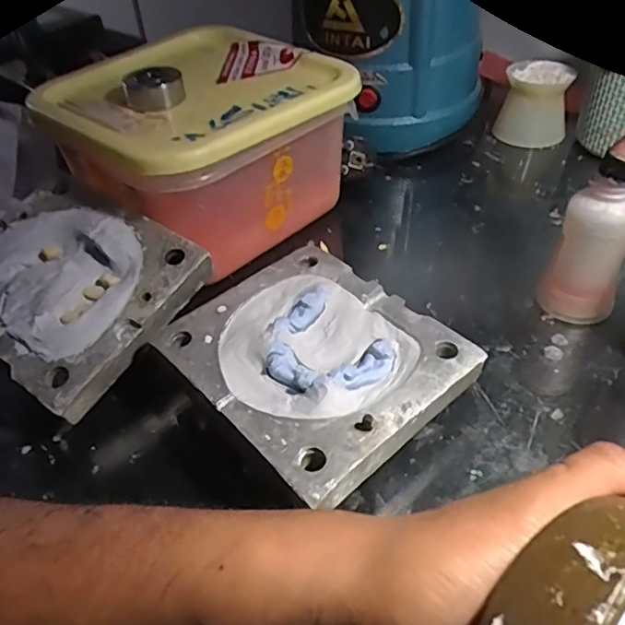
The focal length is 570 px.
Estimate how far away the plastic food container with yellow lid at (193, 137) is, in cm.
38.6
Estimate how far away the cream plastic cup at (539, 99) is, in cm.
49.8
